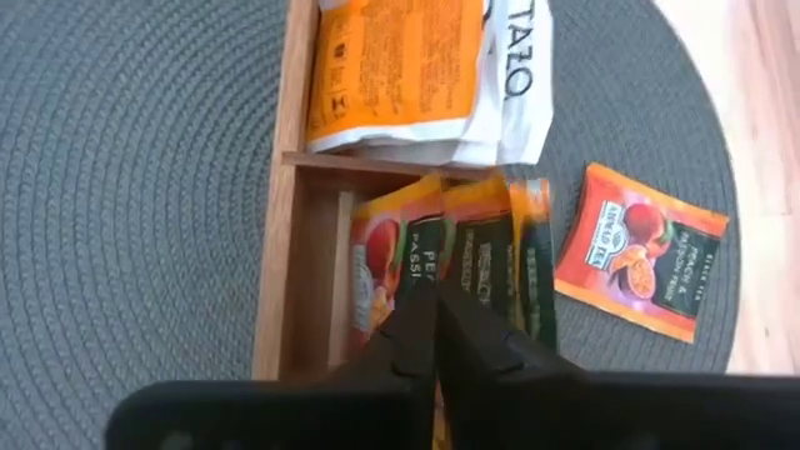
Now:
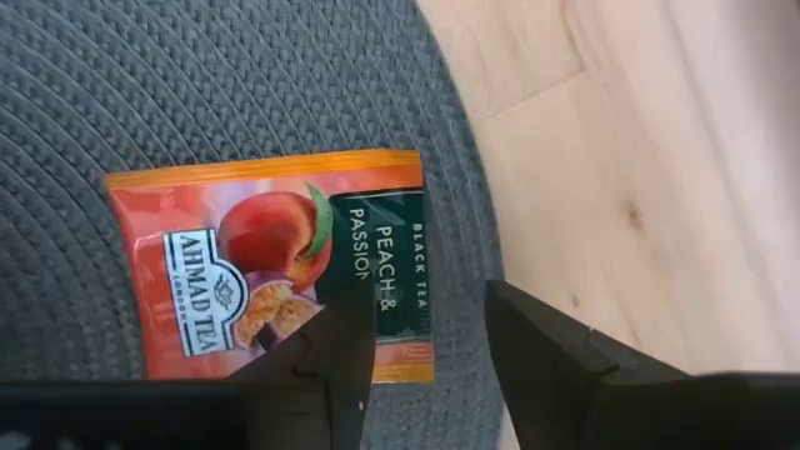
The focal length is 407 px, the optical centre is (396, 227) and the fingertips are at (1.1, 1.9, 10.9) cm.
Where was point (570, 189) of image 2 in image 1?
[778, 272]
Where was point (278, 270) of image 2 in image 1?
[644, 241]
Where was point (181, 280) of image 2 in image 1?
[602, 223]
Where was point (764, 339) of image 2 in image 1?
out of view
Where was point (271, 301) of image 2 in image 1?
[634, 256]
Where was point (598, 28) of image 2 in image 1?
out of view
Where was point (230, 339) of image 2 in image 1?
[607, 264]
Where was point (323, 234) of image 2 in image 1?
[667, 237]
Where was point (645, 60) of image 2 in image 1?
out of view
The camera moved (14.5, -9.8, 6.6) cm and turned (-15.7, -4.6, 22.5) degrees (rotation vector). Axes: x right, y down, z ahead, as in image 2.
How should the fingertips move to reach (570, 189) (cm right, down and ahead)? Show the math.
Same point in image 1: (778, 272)
Lens distortion: small
With the camera's turn undone = (778, 272) rotated by (15.7, 4.6, -22.5) degrees = (834, -20)
Shift in x = 834 - 570 = 264 px
Pixels from centre = 834 - 396 = 438 px
Depth = (focal length * move right - pixels from centre * move ahead) / shift = (407 * 14.5 - 438 * 6.6) / 264 = (5901.5 - 2890.8) / 264 = 3010.7 / 264 = 11.4 cm
Right of the camera = (x - centre x) * depth / focal length = (570 - 396) * 11.4 / 407 = 4.9 cm
Down from the camera = (y - centre y) * depth / focal length = (189 - 227) * 11.4 / 407 = -1.1 cm
Offset = (right, down, depth) - fingertips = (4.9, -1.1, 11.4) - (1.1, 1.9, 10.9) = (3.8, -3.0, 0.5) cm
If I closed now, would that point be between the fingertips? no
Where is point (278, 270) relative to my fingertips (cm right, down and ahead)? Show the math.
Same point in image 1: (644, 241)
Lens distortion: small
With the camera's turn undone = (644, 241) rotated by (15.7, 4.6, -22.5) degrees = (670, 11)
Shift in x = 670 - 278 = 392 px
Pixels from centre = 670 - 396 = 274 px
Depth = (focal length * move right - pixels from centre * move ahead) / shift = (407 * 14.5 - 274 * 6.6) / 392 = (5901.5 - 1808.4) / 392 = 4093.1 / 392 = 10.4 cm
Right of the camera = (x - centre x) * depth / focal length = (278 - 396) * 10.4 / 407 = -3.0 cm
Down from the camera = (y - centre y) * depth / focal length = (270 - 227) * 10.4 / 407 = 1.1 cm
Offset = (right, down, depth) - fingertips = (-3.0, 1.1, 10.4) - (1.1, 1.9, 10.9) = (-4.1, -0.8, -0.5) cm
If I closed now, would that point be between the fingertips? maybe
